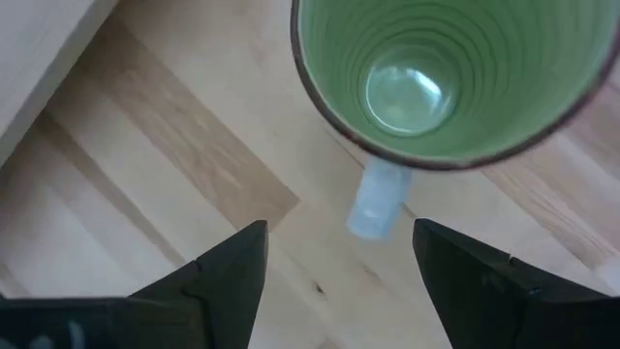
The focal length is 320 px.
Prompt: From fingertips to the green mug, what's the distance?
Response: about 12 centimetres

